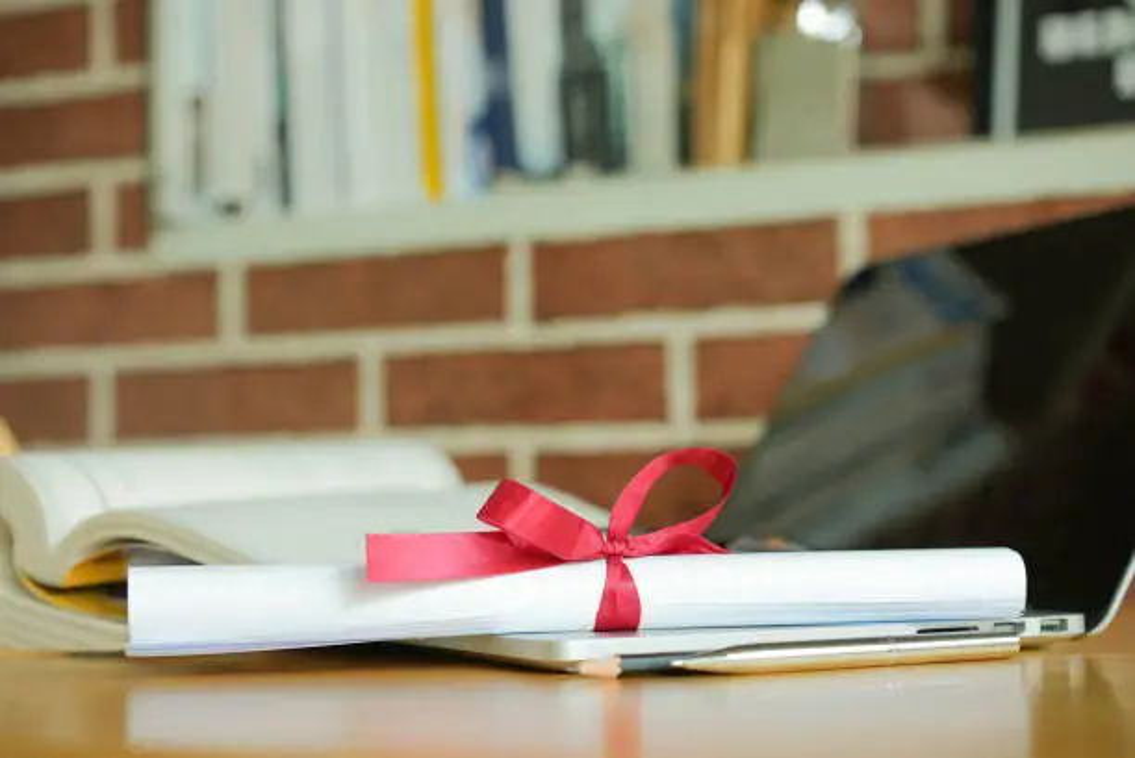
Can u tell how long the red ribbon bow seen at (557, 540) is
No need to be exact. Tell me briefly.
Estimated 13 centimeters.

Can you tell whether the ribbon tail seen at (447, 556) is broader than 3 centimeters?
No.

How far is the ribbon tail seen at (447, 556) from the red ribbon bow seen at (557, 540)? No need to be exact. Tell me briefly.
4 centimeters or so.

Can you estimate how long the brick seen at (687, 271) is? No need to be exact. Tell me briefly.
Looks like 19 centimeters.

Which sits in front relative to the camera, the ribbon tail seen at (447, 556) or the brick seen at (687, 271)? Answer in a sentence.
The nearer one is the ribbon tail.

